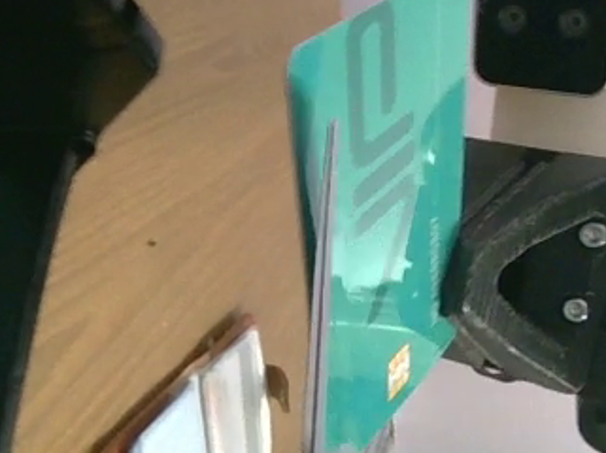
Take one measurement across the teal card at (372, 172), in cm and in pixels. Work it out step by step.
True size ≈ 7.5 cm
Edges: (357, 449), (382, 3)
Size in pixels = sqrt((382 - 357)^2 + (449 - 3)^2) = 447 px
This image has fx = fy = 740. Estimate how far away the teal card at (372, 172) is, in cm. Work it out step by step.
Distance from the camera = focal length * true size / size in pixels = 740 * 7.5 / 447 = 12.4 cm
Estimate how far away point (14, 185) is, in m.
0.190
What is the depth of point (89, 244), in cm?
27.9
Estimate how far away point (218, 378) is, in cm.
36.7
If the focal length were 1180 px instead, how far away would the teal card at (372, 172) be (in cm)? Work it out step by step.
Distance from the camera = focal length * true size / size in pixels = 1180 * 7.5 / 447 = 19.8 cm
